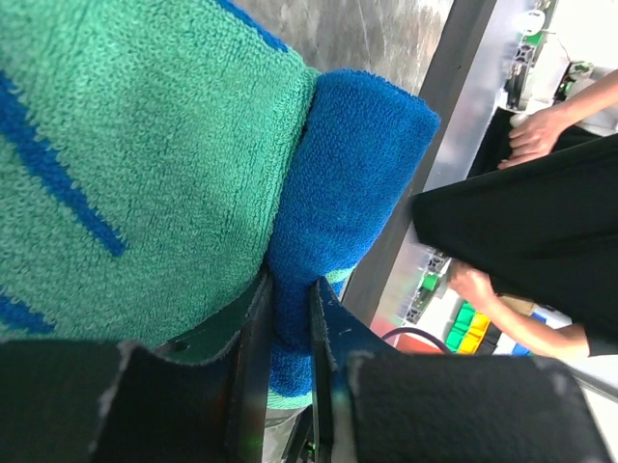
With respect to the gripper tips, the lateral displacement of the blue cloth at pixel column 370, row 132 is 0.025 m right.
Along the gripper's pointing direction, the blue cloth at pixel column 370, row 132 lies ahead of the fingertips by 0.019 m.
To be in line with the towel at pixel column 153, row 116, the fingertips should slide 0.028 m left.
